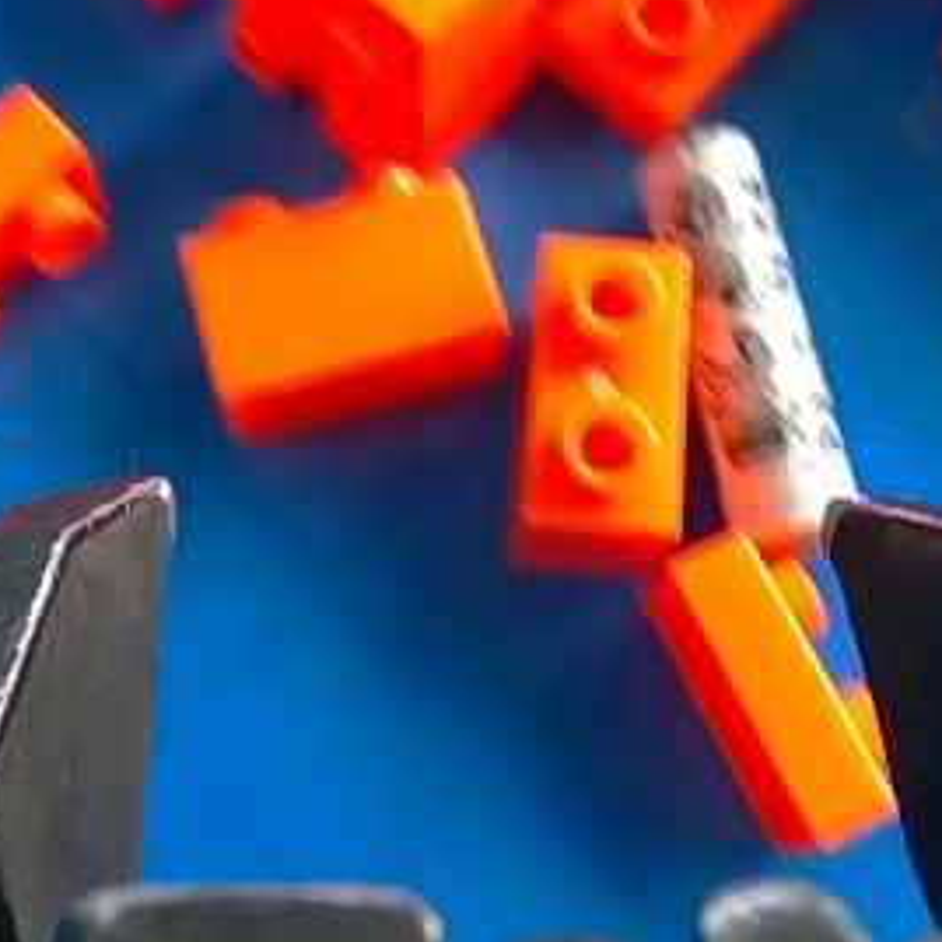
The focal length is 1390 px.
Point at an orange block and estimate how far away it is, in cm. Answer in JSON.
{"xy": [597, 393], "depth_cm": 13.7}
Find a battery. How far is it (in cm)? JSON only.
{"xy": [754, 327], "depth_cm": 14.6}
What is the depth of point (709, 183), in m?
0.151
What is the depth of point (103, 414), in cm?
15.5
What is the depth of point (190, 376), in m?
0.157
